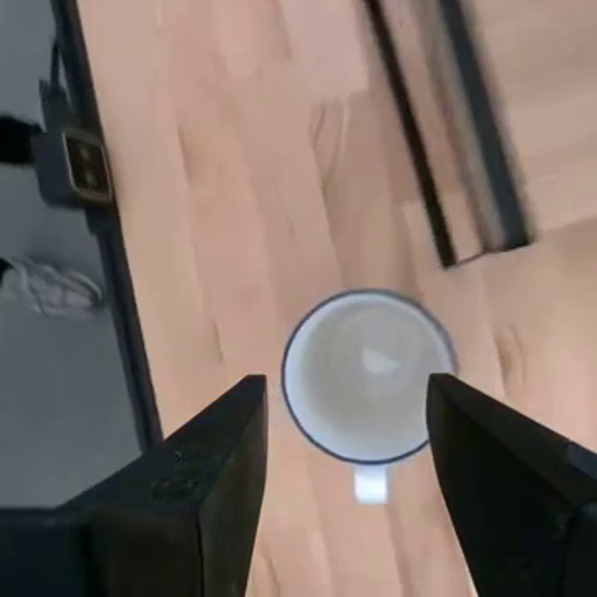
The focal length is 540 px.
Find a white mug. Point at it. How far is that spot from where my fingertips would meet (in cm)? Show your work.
Where the fingertips would meet: pixel (354, 392), depth ~ 10.9 cm
White mug: pixel (367, 349), depth ~ 26.2 cm
Forward = object depth - fingertip depth = 26.2 - 10.9 = 15.3 cm
Right of the fingertips ~ 2.1 cm
Down from the fingertips ~ 0.5 cm
Straight-line distance = sqrt(forward**2 + right**2 + down**2) = sqrt(15.3**2 + 2.1**2 + 0.5**2) = 15.5 cm
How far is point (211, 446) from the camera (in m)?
0.073
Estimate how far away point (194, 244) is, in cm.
38.3
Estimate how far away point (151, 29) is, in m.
0.384
